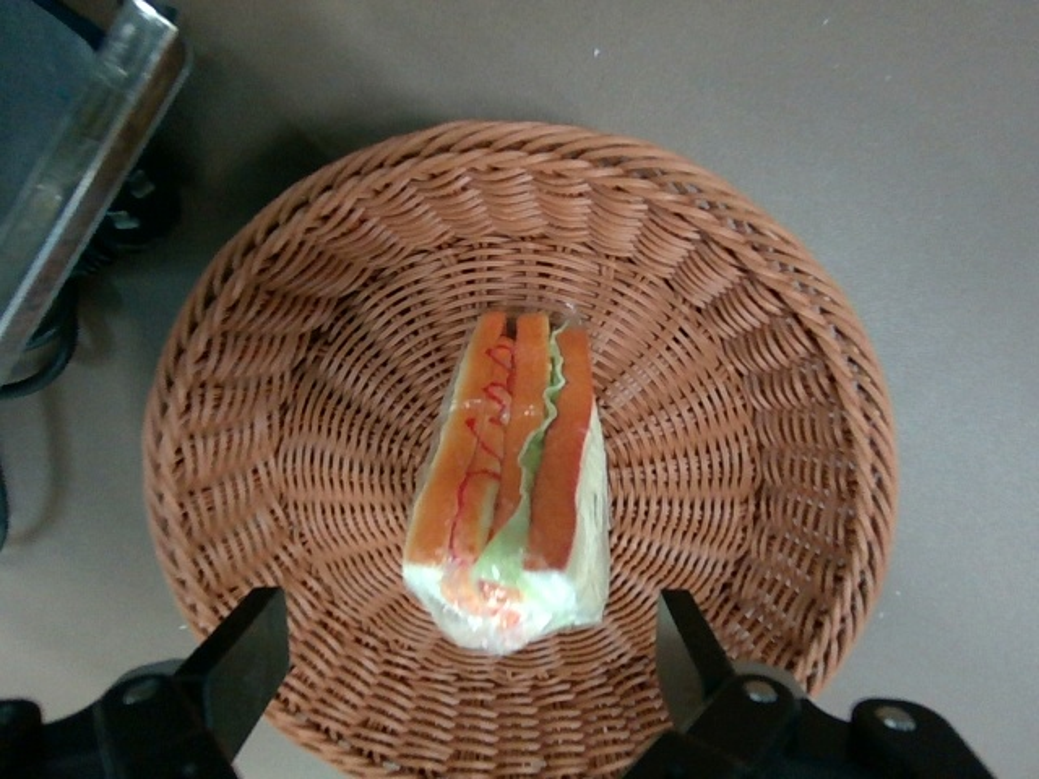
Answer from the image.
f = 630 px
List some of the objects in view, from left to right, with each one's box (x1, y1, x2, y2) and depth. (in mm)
- brown wicker basket: [144, 122, 896, 777], 281 mm
- wrapped hot dog sandwich: [403, 312, 609, 654], 163 mm

